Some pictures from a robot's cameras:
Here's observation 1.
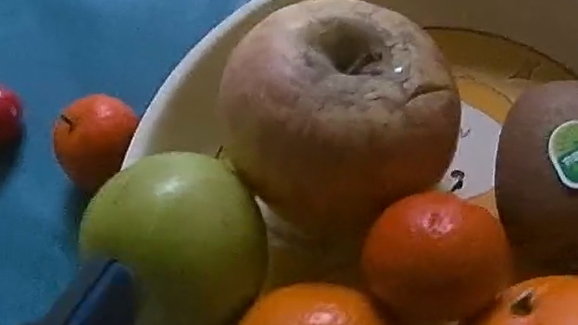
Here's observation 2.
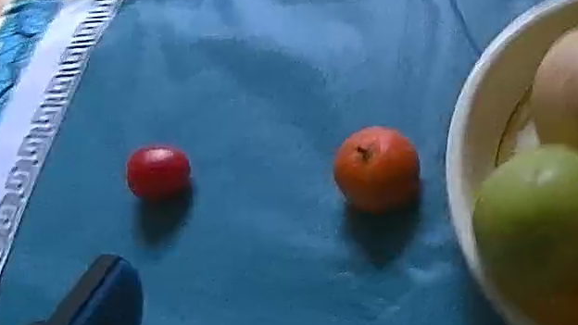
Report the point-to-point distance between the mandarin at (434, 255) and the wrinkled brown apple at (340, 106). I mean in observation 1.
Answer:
Around 4.4 centimeters
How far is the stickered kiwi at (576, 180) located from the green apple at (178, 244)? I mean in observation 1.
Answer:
Around 10.7 centimeters
